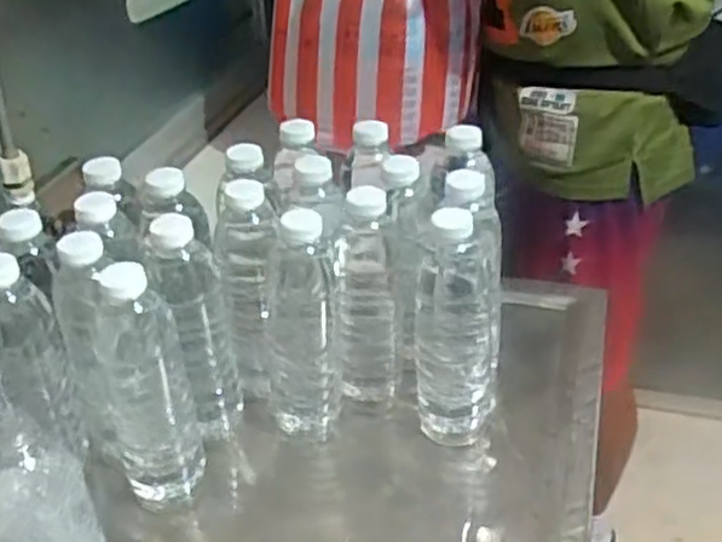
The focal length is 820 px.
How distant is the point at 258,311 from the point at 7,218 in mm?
210

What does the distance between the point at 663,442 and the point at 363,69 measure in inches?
49.35

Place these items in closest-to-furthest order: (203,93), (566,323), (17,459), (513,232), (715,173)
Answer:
(17,459) → (566,323) → (513,232) → (203,93) → (715,173)

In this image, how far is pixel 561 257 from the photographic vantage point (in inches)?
44.41

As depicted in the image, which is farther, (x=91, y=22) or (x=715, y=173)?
(x=715, y=173)

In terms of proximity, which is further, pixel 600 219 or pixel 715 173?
pixel 715 173

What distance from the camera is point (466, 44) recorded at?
1040 millimetres

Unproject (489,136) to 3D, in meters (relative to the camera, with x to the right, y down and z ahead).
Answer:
(0.172, -0.181, 1.101)

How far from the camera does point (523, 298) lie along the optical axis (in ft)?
2.79

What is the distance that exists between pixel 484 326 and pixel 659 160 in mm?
512

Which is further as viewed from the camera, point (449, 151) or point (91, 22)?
point (91, 22)

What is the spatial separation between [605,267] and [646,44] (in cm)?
29.9

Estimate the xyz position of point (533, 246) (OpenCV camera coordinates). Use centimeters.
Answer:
(23.6, -3.4, 112.4)

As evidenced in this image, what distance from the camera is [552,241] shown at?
112.1cm

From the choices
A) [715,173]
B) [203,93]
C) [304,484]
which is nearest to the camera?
[304,484]

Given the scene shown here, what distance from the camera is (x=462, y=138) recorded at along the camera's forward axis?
28.37 inches

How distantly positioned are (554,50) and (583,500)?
0.59m

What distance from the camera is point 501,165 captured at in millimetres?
1108

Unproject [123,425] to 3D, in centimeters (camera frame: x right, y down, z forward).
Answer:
(-17.9, 11.6, 61.9)

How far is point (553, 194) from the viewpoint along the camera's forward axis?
110.4 cm

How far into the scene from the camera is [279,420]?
0.71 m

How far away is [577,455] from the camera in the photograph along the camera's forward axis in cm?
67.6

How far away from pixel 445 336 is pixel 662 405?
139.2 cm
